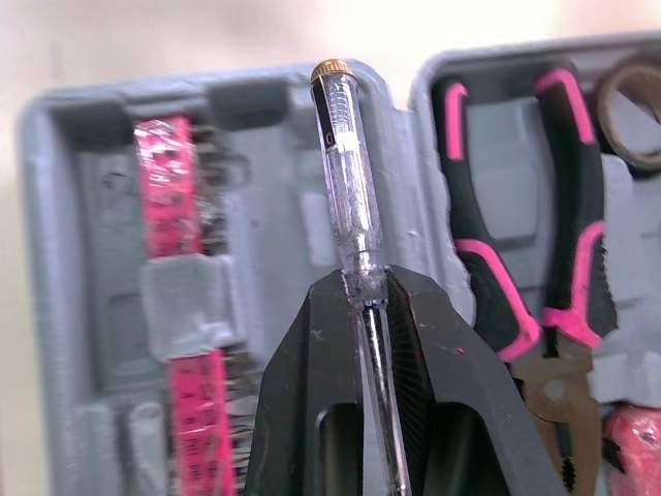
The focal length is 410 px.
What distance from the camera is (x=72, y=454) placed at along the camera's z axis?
11.9 cm

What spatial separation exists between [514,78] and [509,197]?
44mm

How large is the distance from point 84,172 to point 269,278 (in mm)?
73

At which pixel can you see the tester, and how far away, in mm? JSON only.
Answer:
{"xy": [349, 176], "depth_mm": 102}

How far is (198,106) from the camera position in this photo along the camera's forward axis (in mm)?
132

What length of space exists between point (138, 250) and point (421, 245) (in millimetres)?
94

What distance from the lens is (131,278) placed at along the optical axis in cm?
13.5

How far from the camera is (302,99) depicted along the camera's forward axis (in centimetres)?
13.4

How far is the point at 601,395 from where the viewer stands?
13.9cm

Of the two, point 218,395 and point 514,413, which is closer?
point 514,413

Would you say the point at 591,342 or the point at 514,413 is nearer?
the point at 514,413

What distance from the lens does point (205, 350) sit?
4.95 inches

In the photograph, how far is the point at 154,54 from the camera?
0.476 ft

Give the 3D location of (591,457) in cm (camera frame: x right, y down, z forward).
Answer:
(8.6, 6.9, 13.2)

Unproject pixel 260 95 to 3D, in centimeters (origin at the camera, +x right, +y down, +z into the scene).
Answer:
(-2.4, -5.1, 13.5)

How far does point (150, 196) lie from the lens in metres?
0.13

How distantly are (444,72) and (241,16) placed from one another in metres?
0.08

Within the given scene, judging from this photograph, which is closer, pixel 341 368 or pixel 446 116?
pixel 341 368
